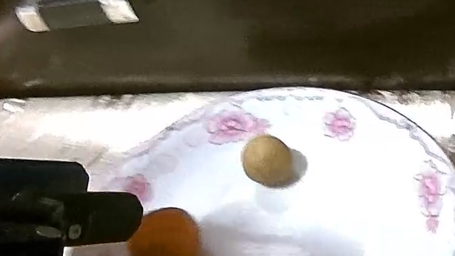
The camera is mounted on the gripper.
Question: Suppose the image were accidentally flipped left-to-right. On which side of centre would the white floral plate at (438, 189) then be, left or right?
Answer: left

Question: Would cropping away the left half of the photo leave the part of the white floral plate at (438, 189) in it?
Answer: yes

